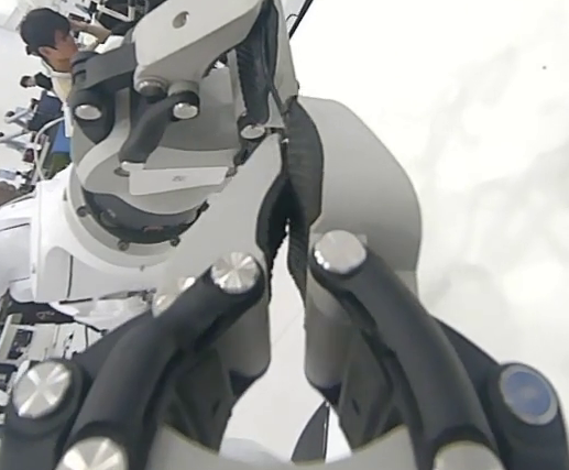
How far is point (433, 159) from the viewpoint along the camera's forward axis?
1.068ft

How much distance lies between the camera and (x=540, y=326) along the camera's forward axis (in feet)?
0.80

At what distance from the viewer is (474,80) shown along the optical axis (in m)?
0.30

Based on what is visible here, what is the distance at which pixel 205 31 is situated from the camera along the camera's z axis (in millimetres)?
148

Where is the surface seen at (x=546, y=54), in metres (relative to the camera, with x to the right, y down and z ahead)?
(0.148, -0.101, 0.259)

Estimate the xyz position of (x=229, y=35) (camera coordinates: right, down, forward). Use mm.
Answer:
(-16, -63, 148)

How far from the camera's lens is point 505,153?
274 millimetres

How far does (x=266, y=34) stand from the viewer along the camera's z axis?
14.8 cm

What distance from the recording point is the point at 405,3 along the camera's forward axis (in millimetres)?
383

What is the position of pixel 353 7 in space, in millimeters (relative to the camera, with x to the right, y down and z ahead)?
(72, -225, 455)

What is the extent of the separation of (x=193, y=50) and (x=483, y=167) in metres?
0.20

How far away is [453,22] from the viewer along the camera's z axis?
1.076 ft

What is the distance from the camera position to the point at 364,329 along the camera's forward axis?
81mm
